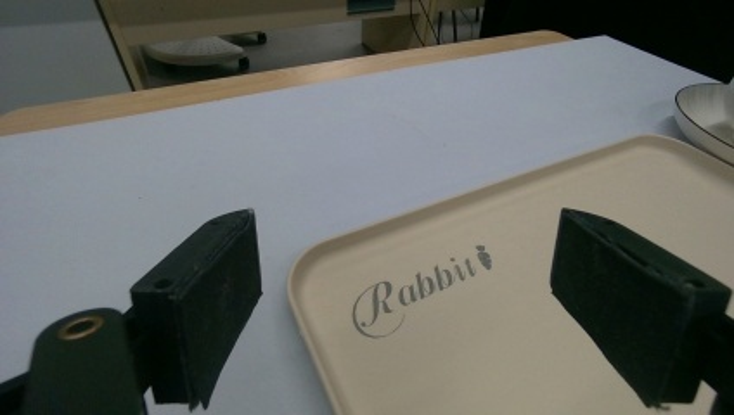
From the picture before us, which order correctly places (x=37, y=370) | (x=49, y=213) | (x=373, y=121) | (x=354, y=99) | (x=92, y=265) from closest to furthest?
(x=37, y=370) → (x=92, y=265) → (x=49, y=213) → (x=373, y=121) → (x=354, y=99)

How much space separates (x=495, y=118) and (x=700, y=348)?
13.73 inches

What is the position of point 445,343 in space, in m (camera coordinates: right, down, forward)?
(0.042, 0.073, 0.202)

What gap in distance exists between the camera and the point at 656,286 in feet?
0.219

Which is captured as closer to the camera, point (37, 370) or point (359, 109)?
point (37, 370)

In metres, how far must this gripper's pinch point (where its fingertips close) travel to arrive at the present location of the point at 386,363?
0.108

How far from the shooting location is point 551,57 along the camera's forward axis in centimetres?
51.0

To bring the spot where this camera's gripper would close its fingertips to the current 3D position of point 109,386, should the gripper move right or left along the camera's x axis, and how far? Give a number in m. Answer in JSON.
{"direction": "left", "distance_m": 0.043}

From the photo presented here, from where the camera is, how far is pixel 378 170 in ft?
1.022

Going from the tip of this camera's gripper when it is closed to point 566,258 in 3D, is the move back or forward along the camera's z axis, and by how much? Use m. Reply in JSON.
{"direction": "back", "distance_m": 0.020}

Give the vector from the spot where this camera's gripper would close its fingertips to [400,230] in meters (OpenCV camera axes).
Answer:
(0.013, 0.008, 0.146)

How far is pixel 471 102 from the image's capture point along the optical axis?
15.90 inches

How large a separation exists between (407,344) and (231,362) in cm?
9.2

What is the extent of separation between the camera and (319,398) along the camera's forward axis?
0.180 metres

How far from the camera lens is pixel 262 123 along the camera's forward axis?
357 millimetres

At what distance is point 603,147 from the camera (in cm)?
33.2

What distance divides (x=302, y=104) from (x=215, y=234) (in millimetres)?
323

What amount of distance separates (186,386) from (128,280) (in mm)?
193

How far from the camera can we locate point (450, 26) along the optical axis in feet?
5.872

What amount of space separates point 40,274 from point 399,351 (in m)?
0.218

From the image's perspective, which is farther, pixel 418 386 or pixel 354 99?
pixel 354 99

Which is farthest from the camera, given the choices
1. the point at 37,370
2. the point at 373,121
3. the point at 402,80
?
the point at 402,80

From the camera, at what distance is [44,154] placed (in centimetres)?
30.8

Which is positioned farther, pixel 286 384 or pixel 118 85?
pixel 118 85

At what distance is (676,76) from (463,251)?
17.99 inches

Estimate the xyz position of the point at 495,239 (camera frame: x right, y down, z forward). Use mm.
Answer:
(89, 22, 258)

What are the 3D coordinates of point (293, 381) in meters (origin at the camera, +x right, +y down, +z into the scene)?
(-0.037, 0.086, 0.185)
